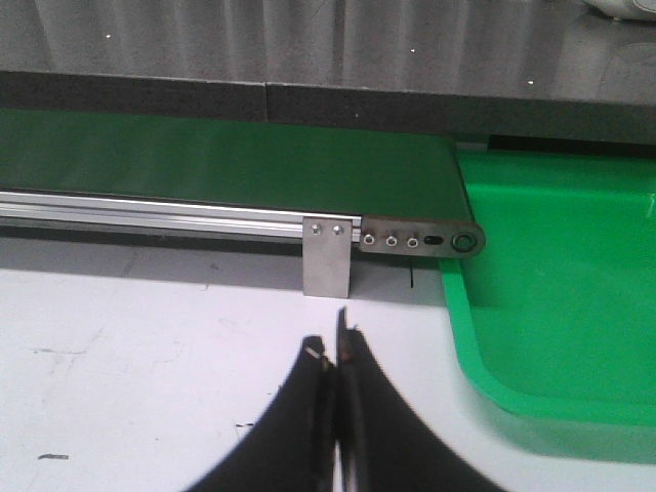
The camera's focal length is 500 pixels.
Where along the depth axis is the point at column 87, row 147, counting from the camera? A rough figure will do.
41 centimetres.
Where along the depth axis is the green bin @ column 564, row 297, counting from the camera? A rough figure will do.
38 centimetres.
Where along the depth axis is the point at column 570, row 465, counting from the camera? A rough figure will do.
26 centimetres.
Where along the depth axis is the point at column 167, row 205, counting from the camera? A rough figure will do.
34 centimetres.
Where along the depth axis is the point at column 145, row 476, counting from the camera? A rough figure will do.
25 centimetres.
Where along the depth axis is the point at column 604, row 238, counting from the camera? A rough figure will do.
44 centimetres.
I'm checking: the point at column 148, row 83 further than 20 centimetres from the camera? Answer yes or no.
Yes.
